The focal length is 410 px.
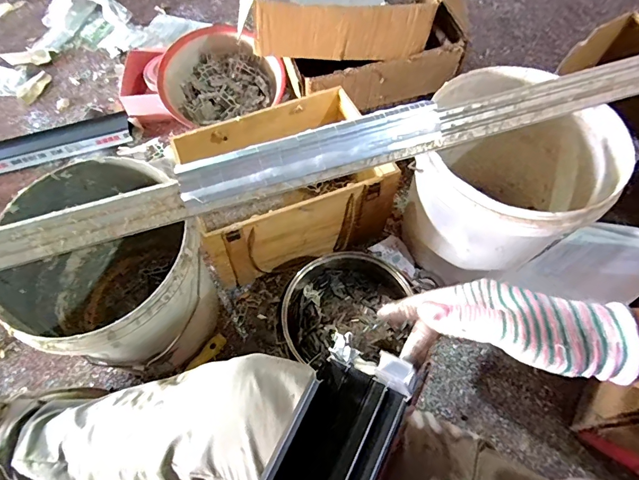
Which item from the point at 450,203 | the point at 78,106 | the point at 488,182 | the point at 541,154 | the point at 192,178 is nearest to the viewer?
the point at 192,178

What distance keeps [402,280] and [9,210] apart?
2.151 feet

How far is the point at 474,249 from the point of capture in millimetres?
713

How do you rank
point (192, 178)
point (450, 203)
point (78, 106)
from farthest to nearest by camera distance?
1. point (78, 106)
2. point (450, 203)
3. point (192, 178)

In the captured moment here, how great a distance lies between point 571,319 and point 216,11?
1.472 meters

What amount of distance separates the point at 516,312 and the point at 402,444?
167mm

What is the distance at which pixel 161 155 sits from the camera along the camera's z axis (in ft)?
3.334

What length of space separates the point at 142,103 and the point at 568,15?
1.332 m

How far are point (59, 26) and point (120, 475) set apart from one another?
1.530 metres

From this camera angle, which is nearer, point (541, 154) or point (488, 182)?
point (541, 154)

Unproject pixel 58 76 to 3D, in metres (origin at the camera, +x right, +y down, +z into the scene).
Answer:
(-0.838, -0.523, 1.233)

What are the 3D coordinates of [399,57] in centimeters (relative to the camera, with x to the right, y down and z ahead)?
(17.4, -40.6, 93.1)

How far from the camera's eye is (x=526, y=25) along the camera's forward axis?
4.353 ft

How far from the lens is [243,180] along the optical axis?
53.0cm

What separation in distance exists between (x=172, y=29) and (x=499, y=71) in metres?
1.112

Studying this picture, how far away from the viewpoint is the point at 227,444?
0.387 meters

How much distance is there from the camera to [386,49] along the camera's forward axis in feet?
3.007

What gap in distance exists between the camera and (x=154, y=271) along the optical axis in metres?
0.811

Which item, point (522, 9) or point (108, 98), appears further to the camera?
point (522, 9)

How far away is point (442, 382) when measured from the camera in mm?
773

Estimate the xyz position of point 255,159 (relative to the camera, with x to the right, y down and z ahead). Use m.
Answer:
(-0.086, -0.107, 0.539)

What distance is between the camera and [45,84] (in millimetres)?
1223

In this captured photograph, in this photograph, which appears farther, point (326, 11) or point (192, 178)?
point (326, 11)
